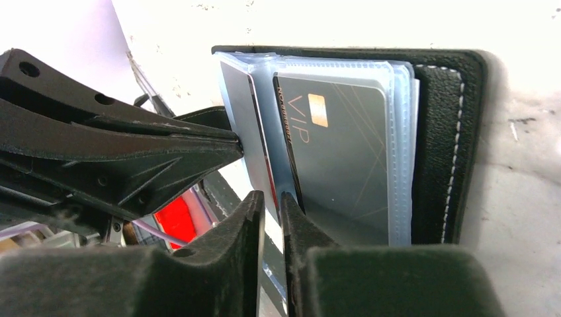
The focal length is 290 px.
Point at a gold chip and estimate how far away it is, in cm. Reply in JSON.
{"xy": [316, 99], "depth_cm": 9.6}
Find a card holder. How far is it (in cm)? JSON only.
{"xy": [450, 70], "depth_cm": 6.2}
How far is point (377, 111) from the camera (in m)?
0.075
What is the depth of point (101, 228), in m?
0.174
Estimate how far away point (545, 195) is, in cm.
6.0
